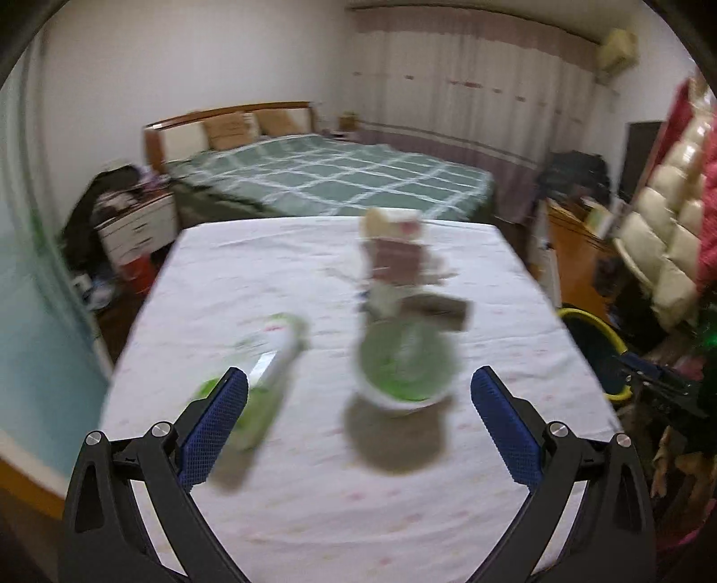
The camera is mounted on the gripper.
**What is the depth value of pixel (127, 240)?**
1341 mm

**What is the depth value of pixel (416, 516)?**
161 mm

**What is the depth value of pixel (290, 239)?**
463 mm

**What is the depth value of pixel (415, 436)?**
219 mm

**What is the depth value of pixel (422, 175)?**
1615 mm

